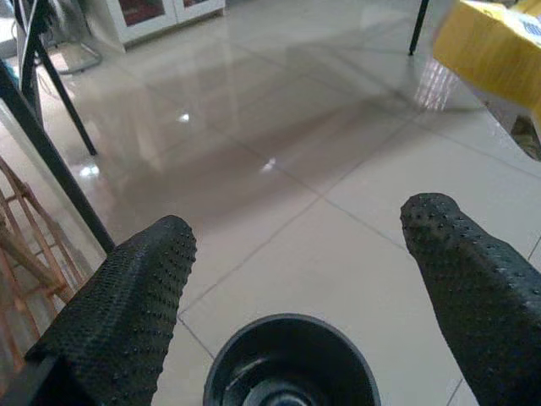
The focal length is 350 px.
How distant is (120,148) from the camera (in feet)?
3.908

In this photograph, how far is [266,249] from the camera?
3.071 ft

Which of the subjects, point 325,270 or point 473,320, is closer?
point 473,320

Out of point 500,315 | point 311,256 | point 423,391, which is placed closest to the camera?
point 500,315

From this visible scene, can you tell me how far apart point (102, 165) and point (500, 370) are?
4.082 feet

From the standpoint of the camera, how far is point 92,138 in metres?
1.228

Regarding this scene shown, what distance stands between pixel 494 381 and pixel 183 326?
2.694 feet

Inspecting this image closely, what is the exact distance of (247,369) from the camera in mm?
647

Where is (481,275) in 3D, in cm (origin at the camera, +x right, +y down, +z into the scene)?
(4.2, 1.4, 6.9)

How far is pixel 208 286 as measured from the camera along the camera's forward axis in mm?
869

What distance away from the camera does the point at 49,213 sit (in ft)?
3.316

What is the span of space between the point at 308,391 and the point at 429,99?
1.186m

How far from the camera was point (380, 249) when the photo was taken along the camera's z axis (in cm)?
93.3

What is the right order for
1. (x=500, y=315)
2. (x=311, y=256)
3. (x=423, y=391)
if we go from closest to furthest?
(x=500, y=315), (x=423, y=391), (x=311, y=256)

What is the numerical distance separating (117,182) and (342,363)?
34.10 inches

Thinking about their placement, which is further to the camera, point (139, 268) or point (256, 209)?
point (256, 209)

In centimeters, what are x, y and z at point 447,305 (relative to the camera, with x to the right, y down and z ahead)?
(3.9, 2.2, 7.7)

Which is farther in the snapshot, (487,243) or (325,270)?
(325,270)

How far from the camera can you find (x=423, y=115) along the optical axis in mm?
1302

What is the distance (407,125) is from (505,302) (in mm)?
1322

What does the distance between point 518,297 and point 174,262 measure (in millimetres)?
74

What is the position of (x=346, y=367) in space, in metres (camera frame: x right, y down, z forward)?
(0.118, 0.260, 0.555)

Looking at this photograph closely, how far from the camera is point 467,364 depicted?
0.071m
